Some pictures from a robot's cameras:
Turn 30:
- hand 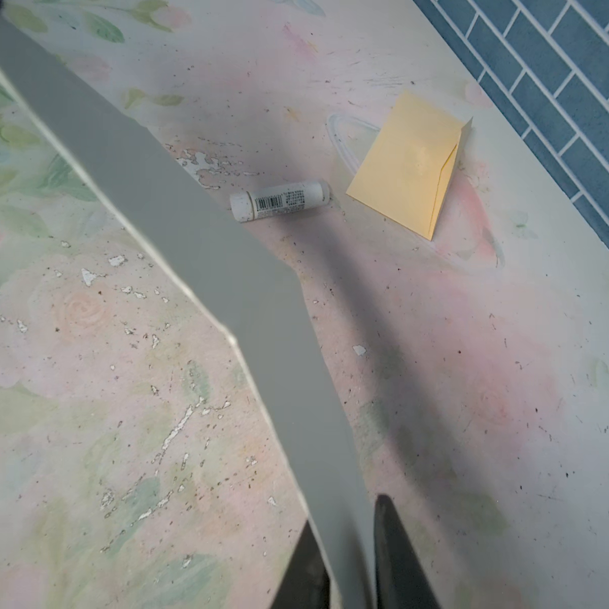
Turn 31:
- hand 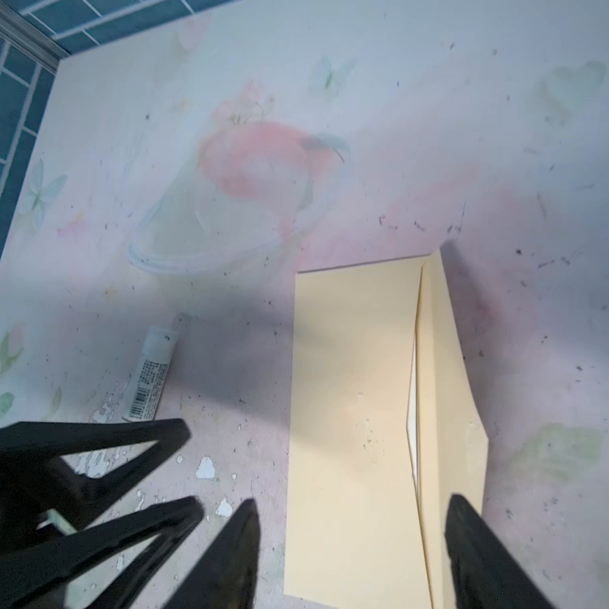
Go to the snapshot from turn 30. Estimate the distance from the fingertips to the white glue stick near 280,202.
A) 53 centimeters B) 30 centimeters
B
